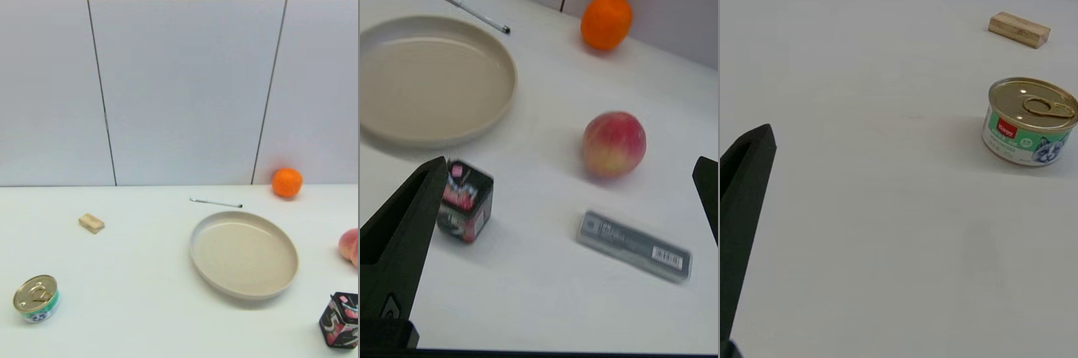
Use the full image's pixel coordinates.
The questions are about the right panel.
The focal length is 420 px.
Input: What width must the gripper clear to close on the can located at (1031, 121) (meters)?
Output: 0.062 meters
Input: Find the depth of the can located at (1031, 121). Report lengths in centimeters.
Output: 28.8 centimeters
